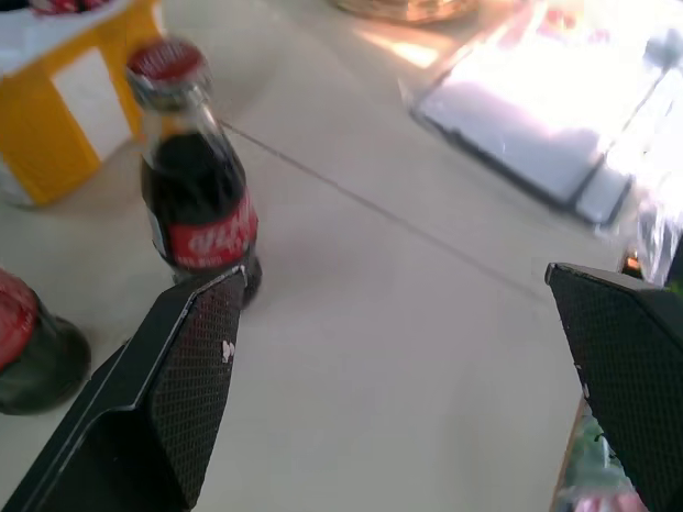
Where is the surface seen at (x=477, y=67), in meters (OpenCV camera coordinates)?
(0.141, -0.195, 0.449)

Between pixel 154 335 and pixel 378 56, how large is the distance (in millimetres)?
463

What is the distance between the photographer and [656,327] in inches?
2.64

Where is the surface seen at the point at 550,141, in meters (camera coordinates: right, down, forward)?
(0.198, -0.109, 0.413)

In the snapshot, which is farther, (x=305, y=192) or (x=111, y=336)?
(x=305, y=192)

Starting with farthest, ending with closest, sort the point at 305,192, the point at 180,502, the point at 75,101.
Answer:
the point at 305,192 → the point at 75,101 → the point at 180,502

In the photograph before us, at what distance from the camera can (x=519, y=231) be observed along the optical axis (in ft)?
1.23

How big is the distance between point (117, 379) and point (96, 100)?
294mm

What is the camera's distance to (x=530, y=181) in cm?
38.8

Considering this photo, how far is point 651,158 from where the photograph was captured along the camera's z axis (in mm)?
411

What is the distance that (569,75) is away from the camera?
456 mm

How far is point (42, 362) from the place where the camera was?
22.1 centimetres

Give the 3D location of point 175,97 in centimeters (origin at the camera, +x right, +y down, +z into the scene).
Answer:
(-6.4, -6.1, 16.4)

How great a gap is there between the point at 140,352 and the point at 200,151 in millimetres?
138

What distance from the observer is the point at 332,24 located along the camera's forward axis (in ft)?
1.57

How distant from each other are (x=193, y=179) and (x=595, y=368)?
0.16 m

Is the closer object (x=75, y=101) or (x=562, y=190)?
(x=75, y=101)

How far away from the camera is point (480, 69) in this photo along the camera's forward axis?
0.45m

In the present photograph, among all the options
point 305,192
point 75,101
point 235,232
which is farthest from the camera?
point 305,192

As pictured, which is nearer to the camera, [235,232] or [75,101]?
[235,232]

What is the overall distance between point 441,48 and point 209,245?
393mm

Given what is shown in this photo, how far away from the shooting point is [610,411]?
7.8cm

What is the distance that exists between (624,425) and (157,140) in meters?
0.18
